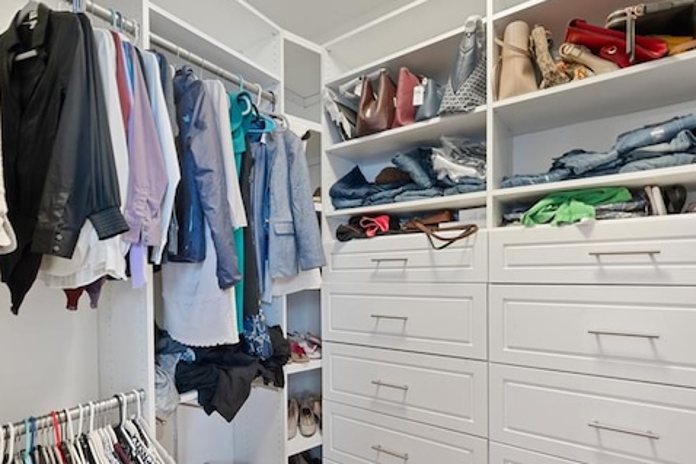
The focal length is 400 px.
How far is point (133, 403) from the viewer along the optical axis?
3.83 ft

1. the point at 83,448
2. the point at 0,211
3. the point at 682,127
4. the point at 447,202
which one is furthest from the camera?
the point at 447,202

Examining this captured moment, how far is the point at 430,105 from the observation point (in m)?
1.64

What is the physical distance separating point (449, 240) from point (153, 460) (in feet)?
3.91

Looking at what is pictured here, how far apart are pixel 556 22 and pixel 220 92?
1.23 meters

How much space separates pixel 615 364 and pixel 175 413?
1.68 metres

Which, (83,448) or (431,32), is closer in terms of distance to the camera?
(83,448)

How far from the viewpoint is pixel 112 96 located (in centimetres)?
103

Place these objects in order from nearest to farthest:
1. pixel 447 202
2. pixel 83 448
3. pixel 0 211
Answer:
pixel 0 211, pixel 83 448, pixel 447 202

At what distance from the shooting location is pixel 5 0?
1283 mm

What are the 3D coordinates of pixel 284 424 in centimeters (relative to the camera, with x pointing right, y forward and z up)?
(-28, 167, -85)

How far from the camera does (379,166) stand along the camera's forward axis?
212cm

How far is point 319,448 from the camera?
6.77ft

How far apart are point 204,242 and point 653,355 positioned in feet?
4.35

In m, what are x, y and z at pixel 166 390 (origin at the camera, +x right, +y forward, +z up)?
(-0.64, 1.33, -0.56)

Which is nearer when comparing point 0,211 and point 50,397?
point 0,211

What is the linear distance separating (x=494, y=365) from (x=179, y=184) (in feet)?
3.93

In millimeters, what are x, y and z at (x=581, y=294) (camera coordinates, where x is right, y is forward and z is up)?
(711, 1229, -196)

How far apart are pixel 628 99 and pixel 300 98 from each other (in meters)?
1.69

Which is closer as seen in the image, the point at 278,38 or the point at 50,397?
the point at 50,397

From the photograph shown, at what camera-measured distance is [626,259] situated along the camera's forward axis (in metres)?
1.17

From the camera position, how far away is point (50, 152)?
899mm

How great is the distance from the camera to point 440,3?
164cm
